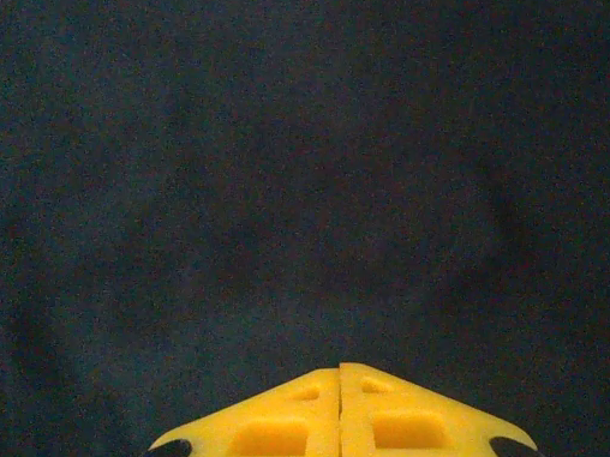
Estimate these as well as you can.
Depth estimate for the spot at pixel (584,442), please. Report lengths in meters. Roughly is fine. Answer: approx. 0.13 meters
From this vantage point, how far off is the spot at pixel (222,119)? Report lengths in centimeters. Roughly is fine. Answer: approx. 17 centimeters
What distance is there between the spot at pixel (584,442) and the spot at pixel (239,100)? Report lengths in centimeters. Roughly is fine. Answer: approx. 15 centimeters
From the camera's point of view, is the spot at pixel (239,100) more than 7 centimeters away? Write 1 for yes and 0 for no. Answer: 1
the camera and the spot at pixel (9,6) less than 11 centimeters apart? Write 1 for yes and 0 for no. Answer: 0
